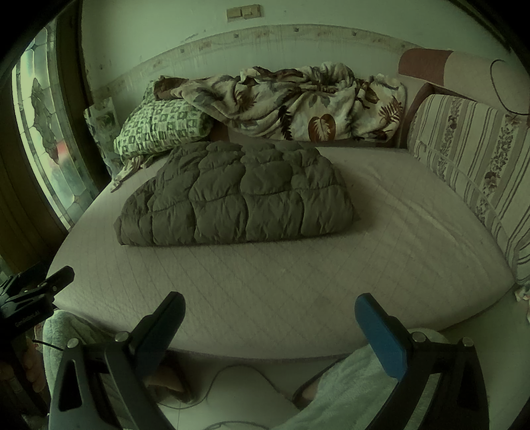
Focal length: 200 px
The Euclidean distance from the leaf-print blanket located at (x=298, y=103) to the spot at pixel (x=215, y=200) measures 619 mm.
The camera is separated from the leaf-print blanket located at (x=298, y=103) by 701 mm.
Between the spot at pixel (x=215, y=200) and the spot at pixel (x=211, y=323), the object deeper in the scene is the spot at pixel (x=215, y=200).
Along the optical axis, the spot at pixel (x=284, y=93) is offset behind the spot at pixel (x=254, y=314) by 418 mm.
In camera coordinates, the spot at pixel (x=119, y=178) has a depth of 730 mm.
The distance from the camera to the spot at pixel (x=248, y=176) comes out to 375 mm.
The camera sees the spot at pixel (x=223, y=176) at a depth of 371 mm.
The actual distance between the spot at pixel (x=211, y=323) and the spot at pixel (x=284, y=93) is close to 825 mm.
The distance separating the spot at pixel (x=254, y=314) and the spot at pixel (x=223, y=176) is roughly 251 mm.
